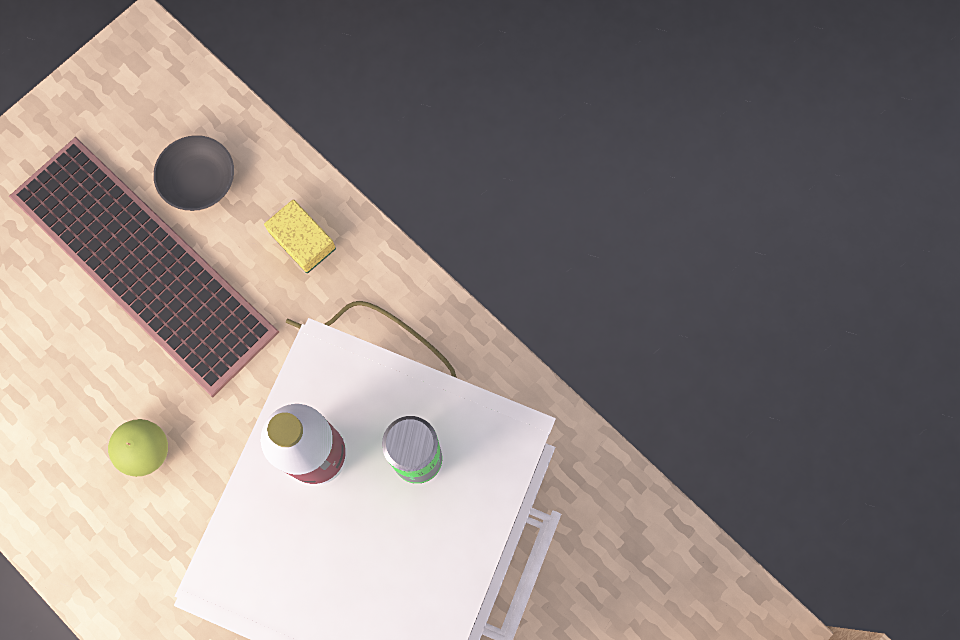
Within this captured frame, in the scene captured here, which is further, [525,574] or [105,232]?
[105,232]

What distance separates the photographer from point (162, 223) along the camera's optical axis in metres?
1.484

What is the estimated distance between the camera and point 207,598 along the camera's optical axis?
1.058m

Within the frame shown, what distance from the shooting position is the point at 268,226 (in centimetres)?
145.7

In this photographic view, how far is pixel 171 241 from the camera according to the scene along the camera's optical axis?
1.474m

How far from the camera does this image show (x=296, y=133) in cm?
153.5

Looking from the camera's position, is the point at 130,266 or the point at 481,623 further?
the point at 130,266

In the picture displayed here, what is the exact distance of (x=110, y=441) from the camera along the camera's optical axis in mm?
1361

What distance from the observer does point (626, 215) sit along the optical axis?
244.2 centimetres

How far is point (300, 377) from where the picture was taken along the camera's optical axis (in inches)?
43.92

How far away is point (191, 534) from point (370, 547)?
1.395 feet

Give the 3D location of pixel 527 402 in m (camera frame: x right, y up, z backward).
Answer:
(0.067, -0.116, -1.434)

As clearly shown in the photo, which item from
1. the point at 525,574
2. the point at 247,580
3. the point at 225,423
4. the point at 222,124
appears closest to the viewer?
the point at 247,580

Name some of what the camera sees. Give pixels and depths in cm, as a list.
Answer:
- sponge [300, 236]: 145.4 cm
- keyboard [144, 266]: 146.8 cm

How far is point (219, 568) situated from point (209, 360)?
0.432 meters

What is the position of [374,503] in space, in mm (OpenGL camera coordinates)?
(-112, -195, -1082)

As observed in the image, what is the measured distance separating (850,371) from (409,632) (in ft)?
5.275

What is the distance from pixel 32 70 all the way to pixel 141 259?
4.402ft
